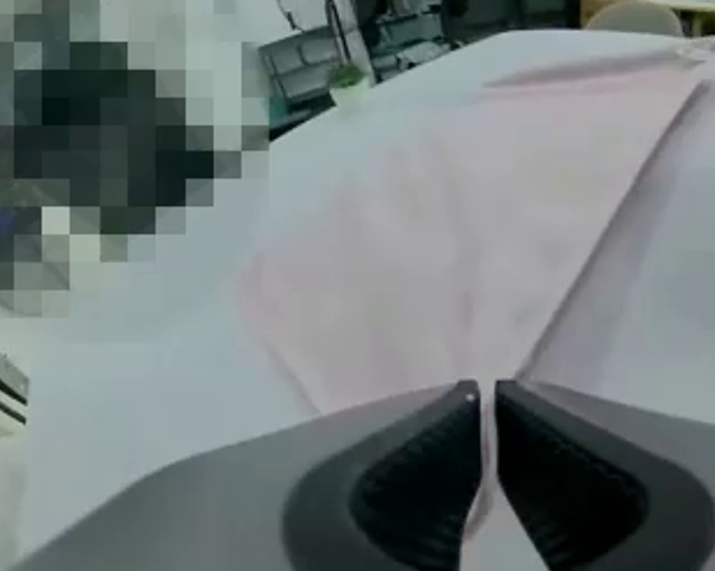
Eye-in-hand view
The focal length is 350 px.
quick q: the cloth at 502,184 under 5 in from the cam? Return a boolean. false
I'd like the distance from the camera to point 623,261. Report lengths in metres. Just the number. 0.187
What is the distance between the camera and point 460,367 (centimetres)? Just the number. 19.3
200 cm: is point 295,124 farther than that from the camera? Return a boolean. false
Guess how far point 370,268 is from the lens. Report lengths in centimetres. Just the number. 27.8
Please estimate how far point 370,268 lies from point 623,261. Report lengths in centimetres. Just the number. 18.7
